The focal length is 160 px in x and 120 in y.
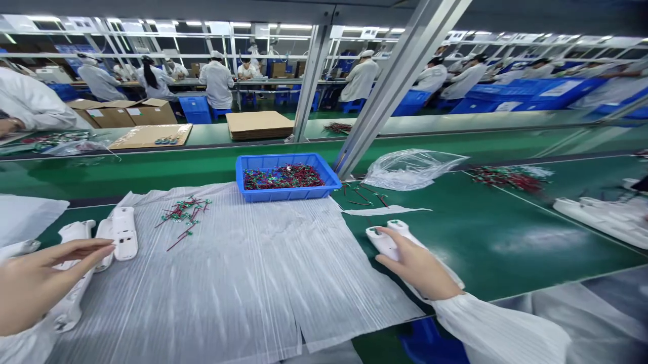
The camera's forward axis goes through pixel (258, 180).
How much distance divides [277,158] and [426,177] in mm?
394

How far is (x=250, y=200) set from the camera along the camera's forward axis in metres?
0.41

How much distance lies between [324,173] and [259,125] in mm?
510

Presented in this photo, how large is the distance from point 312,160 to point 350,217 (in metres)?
0.23

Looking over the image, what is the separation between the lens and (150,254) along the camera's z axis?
30.4cm

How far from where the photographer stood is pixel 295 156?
1.575ft

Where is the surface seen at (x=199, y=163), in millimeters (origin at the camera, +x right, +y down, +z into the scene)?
(-328, -125, 885)

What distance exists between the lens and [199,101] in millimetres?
2493

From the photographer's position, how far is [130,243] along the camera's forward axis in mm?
312

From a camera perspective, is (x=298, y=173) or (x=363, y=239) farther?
(x=298, y=173)

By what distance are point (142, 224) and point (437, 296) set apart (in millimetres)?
526

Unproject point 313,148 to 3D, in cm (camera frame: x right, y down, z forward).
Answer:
(25.2, -19.1, 73.6)

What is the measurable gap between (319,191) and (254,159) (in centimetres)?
21.5

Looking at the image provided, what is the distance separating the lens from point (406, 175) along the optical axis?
46.0 centimetres

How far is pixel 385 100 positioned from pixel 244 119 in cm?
65.1

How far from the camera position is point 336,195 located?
430 mm

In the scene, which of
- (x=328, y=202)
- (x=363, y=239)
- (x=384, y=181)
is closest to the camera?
(x=363, y=239)

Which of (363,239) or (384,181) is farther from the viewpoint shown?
(384,181)

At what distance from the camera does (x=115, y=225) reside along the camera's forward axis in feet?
1.09

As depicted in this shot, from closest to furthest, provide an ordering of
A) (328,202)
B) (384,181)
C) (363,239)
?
(363,239)
(328,202)
(384,181)

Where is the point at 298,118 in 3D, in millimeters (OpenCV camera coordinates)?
(156, -327, 632)

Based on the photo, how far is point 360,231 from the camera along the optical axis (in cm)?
34.2
